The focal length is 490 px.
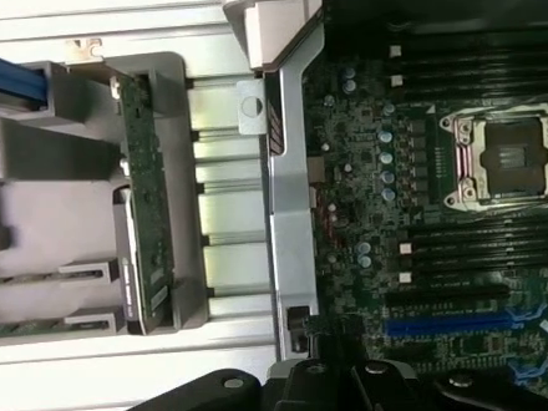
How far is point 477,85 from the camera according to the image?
0.336m

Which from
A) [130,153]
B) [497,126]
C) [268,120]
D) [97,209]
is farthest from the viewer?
[97,209]

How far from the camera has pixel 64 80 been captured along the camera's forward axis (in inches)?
13.61

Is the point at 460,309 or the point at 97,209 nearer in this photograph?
the point at 460,309

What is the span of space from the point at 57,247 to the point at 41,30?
0.164m

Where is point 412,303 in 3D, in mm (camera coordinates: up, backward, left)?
(-70, -349, -100)

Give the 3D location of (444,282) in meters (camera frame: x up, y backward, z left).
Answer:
(-0.055, -0.348, -0.123)

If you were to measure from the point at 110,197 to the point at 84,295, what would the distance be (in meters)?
0.076

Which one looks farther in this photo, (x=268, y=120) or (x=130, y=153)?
(x=130, y=153)

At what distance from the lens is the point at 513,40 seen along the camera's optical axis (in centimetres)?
33.2

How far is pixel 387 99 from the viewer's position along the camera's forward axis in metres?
0.343

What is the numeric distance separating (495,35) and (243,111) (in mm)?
221

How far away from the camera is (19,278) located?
377 millimetres

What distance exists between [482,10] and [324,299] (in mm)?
224

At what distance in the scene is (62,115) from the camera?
13.53 inches

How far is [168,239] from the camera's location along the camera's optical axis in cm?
35.4

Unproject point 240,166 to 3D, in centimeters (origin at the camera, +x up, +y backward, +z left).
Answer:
(3.0, -37.2, 2.4)

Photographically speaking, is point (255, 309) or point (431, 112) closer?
point (431, 112)

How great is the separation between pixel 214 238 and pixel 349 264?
0.103 metres

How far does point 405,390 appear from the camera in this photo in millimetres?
98

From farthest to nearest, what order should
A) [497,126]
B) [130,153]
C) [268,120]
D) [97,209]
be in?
[97,209], [497,126], [130,153], [268,120]

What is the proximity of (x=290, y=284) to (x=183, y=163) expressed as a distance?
0.192 m

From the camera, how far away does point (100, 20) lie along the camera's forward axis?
1.225 ft
